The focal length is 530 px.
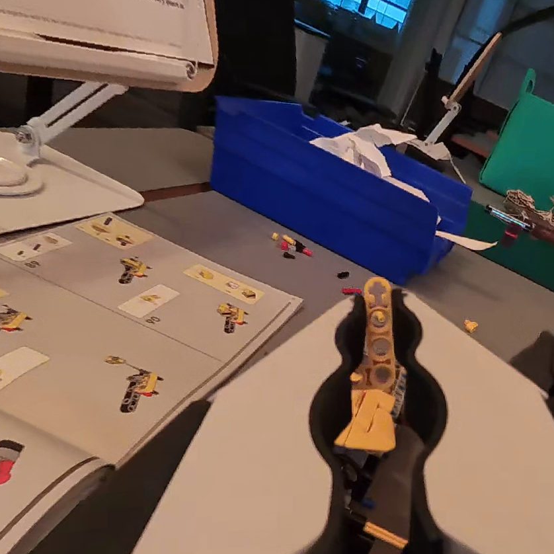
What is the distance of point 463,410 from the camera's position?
0.282 ft

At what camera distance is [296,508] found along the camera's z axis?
0.072 m

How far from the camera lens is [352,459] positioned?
273 millimetres

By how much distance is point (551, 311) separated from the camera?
0.690m

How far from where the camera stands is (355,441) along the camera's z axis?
23.6cm

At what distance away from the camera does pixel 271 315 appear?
0.450 meters

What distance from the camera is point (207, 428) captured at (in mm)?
90

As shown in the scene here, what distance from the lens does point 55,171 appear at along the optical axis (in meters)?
0.575
